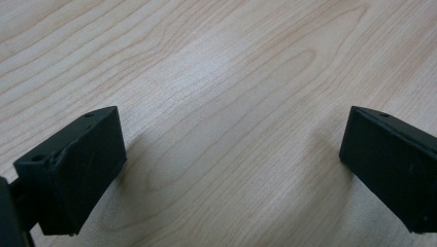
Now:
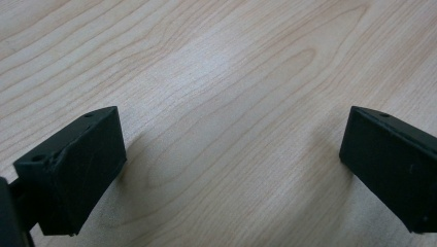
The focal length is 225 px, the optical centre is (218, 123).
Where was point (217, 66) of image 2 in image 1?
[217, 67]
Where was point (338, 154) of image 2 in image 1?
[338, 155]
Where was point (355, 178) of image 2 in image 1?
[356, 179]
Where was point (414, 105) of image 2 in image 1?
[415, 106]
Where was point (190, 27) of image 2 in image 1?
[189, 28]
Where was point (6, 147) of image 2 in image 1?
[5, 151]
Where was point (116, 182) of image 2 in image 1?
[117, 185]
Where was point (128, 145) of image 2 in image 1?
[128, 147]
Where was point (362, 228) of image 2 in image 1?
[363, 230]
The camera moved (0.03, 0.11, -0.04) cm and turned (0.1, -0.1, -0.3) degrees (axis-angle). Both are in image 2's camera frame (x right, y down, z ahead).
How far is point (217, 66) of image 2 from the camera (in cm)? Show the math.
Match in image 1: (217, 67)
Lens distortion: small
With the camera's turn undone = (217, 67) rotated by (-0.1, 0.1, 0.3) degrees = (218, 67)
Shift in x = 218 - 217 = 1 px, too small to triangulate
Depth by eye ~ 11.5 cm
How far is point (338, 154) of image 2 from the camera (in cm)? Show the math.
Match in image 1: (338, 155)
Lens distortion: small
With the camera's turn undone = (338, 155) rotated by (-0.1, 0.1, 0.3) degrees = (338, 156)
Shift in y = 156 - 154 = 2 px, too small to triangulate
Depth by eye ~ 9.9 cm
